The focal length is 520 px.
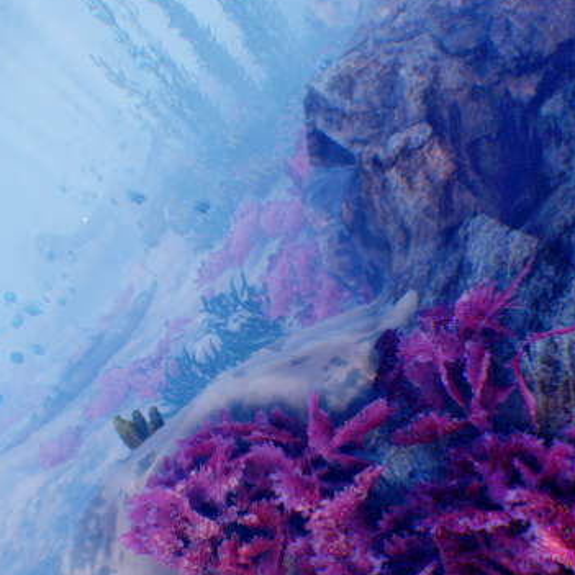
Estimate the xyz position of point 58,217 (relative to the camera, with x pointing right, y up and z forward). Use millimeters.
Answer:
(-20918, 6237, 46472)

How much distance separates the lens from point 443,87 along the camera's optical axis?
19.4 ft

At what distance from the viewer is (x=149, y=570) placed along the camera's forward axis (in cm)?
406

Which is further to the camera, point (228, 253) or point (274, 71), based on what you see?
point (274, 71)

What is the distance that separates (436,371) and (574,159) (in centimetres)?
202

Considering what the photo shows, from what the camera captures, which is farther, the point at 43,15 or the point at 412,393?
the point at 43,15

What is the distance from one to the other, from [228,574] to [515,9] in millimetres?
5723

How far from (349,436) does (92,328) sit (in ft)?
66.6

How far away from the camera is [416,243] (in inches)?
219

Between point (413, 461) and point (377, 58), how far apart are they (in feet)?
14.9

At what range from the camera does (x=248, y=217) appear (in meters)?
15.0

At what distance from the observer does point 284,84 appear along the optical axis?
20.2 m

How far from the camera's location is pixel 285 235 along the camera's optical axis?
13.2 m

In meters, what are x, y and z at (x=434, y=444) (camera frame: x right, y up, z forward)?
(0.96, -1.07, 3.53)

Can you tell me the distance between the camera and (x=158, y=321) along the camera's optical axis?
17.5m

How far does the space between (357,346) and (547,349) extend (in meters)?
1.74

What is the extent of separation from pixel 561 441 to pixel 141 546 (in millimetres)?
2855

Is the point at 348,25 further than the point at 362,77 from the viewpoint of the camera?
Yes

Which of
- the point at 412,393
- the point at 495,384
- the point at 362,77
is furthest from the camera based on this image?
the point at 362,77

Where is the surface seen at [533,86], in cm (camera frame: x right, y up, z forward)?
(223, 181, 550)

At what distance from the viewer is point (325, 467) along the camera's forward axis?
375 cm

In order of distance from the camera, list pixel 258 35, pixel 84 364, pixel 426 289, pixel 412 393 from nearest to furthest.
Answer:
pixel 412 393
pixel 426 289
pixel 84 364
pixel 258 35

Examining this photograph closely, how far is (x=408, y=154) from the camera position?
5521mm
